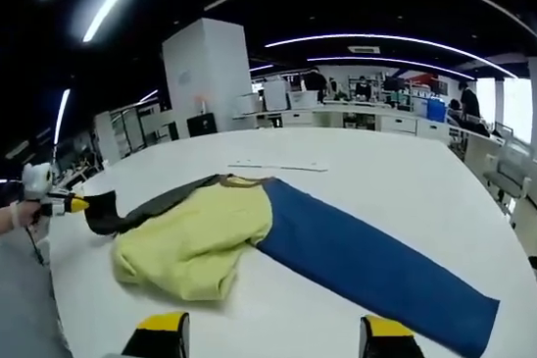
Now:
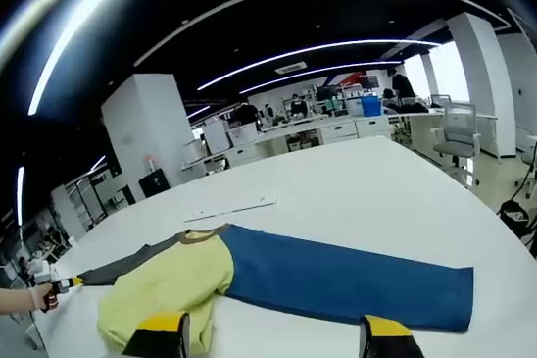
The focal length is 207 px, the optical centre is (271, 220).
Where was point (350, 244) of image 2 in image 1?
[394, 234]
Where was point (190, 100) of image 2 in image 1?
[255, 55]
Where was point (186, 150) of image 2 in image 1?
[242, 101]
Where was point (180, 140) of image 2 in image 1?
[237, 91]
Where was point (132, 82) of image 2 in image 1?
[200, 25]
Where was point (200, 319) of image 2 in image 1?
[224, 264]
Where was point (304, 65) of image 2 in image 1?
[378, 50]
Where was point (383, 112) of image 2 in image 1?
[446, 121]
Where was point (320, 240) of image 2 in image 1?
[366, 221]
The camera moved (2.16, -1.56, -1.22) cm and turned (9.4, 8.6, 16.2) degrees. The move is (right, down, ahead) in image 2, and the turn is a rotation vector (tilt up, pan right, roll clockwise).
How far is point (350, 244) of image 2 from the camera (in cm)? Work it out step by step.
Match in image 1: (394, 234)
Lens distortion: too large to triangulate
Depth by eye ≈ 28.1 cm
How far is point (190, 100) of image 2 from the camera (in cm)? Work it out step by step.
Match in image 1: (255, 55)
Lens distortion: too large to triangulate
Depth by eye ≈ 455.4 cm
